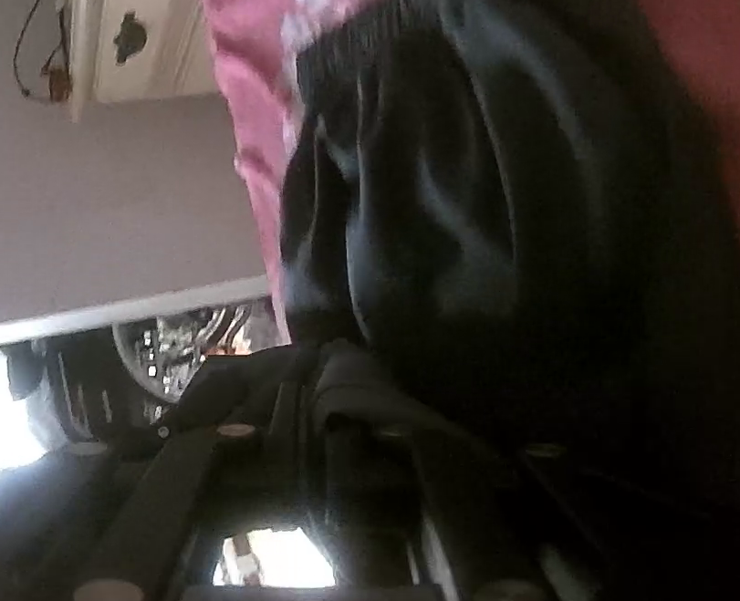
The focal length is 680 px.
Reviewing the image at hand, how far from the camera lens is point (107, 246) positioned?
4.163ft

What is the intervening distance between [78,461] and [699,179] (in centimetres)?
15.0

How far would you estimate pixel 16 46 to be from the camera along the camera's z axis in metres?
1.18

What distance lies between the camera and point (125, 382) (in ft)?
5.49

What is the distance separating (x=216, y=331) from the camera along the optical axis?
1828 mm

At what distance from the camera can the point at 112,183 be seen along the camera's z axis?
4.190 ft

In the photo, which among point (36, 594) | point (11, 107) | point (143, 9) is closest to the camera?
point (36, 594)

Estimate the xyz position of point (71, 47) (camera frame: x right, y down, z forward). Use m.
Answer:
(-0.476, -0.405, 0.970)

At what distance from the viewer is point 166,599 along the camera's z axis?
60 mm

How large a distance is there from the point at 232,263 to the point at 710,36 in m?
1.30

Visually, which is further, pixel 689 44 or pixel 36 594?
pixel 689 44

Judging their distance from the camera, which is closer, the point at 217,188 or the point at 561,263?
the point at 561,263

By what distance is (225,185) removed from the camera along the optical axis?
4.564ft

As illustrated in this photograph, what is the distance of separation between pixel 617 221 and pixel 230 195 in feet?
4.29

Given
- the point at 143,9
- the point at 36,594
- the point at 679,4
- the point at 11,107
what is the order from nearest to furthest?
the point at 36,594
the point at 679,4
the point at 143,9
the point at 11,107

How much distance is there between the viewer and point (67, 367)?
1592mm

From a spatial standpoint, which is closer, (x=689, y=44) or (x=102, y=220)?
(x=689, y=44)

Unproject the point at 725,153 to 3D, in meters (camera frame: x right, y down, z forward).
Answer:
(0.090, -0.035, 0.152)

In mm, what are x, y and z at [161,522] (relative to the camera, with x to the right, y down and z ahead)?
(-23, 25, 70)

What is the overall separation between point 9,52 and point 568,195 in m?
1.36

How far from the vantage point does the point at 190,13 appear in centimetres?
90.2

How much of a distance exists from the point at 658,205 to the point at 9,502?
0.15 meters
